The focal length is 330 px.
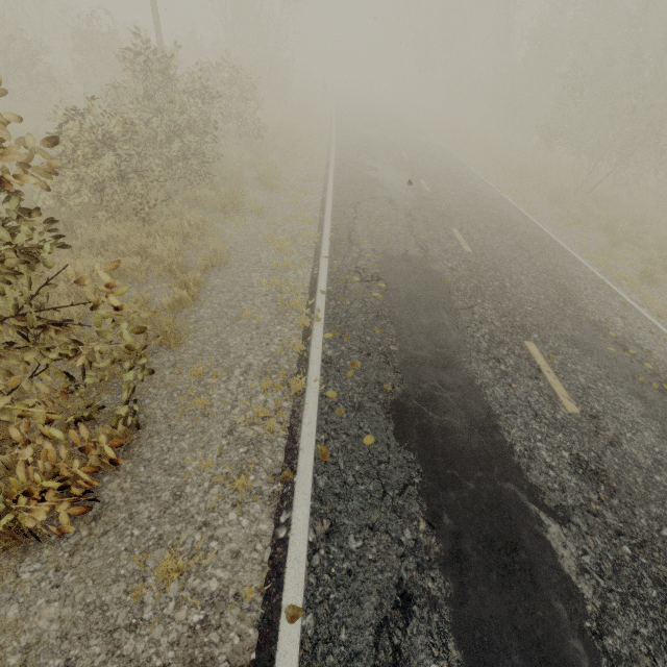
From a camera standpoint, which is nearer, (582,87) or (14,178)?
(14,178)

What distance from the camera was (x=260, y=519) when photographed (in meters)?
3.28

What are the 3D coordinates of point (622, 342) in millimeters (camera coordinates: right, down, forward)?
(5433, 166, 6266)

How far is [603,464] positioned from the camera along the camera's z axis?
4023mm

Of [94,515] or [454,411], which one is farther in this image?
[454,411]

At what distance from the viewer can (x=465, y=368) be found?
16.6 ft

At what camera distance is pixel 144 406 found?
411 centimetres

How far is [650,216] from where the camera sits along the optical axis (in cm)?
1391

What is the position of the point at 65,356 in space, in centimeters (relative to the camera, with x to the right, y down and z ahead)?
(-230, 20, 286)

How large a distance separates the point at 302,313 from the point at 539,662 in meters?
4.92

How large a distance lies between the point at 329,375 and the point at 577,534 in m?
3.18

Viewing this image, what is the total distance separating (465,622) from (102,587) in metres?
2.99

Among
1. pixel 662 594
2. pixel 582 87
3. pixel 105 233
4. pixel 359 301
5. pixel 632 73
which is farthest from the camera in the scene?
pixel 582 87

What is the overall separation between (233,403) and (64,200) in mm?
6577

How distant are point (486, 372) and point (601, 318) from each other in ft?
12.5

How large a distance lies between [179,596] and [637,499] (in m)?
4.77

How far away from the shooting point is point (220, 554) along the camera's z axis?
9.94 ft

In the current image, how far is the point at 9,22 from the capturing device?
15656 millimetres

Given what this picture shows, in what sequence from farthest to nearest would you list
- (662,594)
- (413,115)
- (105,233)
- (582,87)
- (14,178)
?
(413,115)
(582,87)
(105,233)
(662,594)
(14,178)

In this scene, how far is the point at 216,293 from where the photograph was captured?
612 cm

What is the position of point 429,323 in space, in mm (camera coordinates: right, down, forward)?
(1690, -174, 5848)

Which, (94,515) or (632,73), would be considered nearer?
(94,515)

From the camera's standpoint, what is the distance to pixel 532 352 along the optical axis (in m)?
5.55
